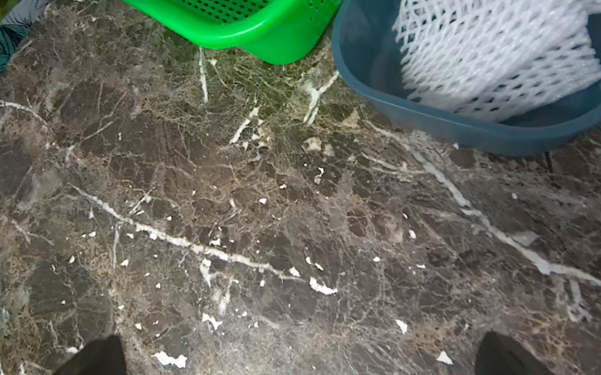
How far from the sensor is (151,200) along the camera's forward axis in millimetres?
356

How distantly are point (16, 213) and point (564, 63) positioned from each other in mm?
522

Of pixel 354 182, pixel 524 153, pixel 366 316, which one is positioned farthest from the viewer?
pixel 354 182

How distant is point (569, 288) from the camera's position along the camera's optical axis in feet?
0.74

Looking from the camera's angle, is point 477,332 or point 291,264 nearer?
point 477,332

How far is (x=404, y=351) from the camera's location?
251 mm

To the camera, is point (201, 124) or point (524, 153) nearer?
point (524, 153)

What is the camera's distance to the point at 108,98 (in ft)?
1.36

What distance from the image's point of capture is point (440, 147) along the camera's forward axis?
269mm

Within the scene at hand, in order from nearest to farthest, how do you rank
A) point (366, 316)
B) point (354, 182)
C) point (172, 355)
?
point (366, 316), point (354, 182), point (172, 355)

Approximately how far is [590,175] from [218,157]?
27.1 centimetres

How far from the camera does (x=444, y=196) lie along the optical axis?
0.857ft

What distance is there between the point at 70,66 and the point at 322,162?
364 mm

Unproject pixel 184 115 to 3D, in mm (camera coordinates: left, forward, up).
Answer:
(115, 366, 67)

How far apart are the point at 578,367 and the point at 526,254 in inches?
2.24

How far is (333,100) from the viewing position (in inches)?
12.11

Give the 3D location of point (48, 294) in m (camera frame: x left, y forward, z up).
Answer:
(0.245, 0.375, -0.094)

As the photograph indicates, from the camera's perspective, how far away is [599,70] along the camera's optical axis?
8.32 inches

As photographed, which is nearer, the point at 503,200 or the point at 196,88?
the point at 503,200

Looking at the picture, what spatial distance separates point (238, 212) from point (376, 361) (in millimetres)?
144

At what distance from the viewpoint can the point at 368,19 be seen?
26.2 centimetres

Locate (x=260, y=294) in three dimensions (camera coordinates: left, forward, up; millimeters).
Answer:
(31, 295, -73)

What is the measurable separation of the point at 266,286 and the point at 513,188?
182 mm
